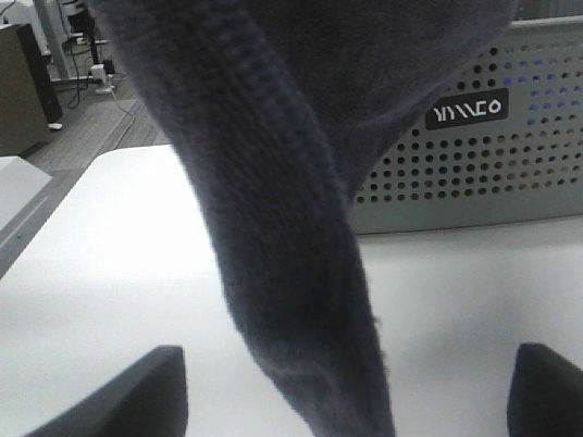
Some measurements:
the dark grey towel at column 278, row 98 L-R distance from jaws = 12 millimetres left
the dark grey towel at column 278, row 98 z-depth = 96 millimetres
